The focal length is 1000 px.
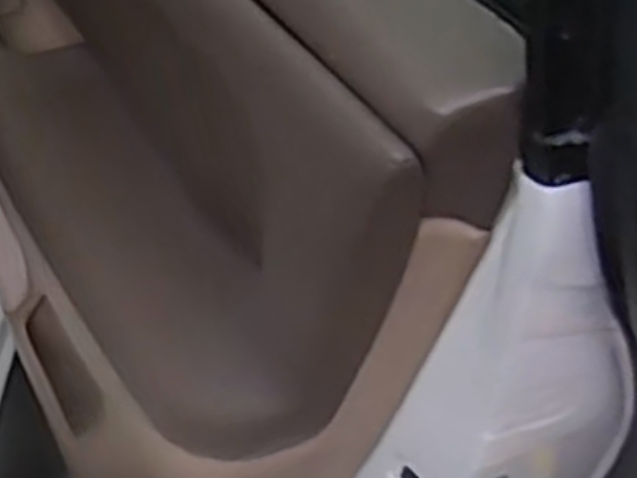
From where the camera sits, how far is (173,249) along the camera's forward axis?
0.464m

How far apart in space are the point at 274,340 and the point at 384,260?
8.5 centimetres

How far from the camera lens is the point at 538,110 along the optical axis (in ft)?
0.890

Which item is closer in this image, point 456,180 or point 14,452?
point 456,180

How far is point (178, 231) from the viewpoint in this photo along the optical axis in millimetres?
470

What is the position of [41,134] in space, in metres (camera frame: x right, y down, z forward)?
(-0.156, -0.059, 0.555)

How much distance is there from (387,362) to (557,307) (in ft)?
0.301

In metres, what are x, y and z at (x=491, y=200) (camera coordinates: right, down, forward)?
(0.054, -0.012, 0.313)

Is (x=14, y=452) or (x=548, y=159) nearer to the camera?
(x=548, y=159)

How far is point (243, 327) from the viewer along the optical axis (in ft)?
1.367

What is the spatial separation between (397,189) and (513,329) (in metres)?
0.070

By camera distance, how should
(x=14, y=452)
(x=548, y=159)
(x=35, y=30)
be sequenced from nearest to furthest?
1. (x=548, y=159)
2. (x=35, y=30)
3. (x=14, y=452)

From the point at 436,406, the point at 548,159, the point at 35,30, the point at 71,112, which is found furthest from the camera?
the point at 35,30

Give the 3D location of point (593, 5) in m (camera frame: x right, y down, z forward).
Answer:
(0.067, -0.057, 0.248)

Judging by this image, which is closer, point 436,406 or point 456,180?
point 456,180

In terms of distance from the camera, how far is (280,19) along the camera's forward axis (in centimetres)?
33.6

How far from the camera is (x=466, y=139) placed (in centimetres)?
29.0

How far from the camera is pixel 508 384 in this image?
35.4cm

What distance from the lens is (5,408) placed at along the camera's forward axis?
1.065 meters

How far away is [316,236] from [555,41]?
0.395 feet

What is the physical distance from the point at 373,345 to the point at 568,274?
0.322ft

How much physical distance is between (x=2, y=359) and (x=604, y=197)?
0.931m

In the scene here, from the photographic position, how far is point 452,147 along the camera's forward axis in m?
0.292
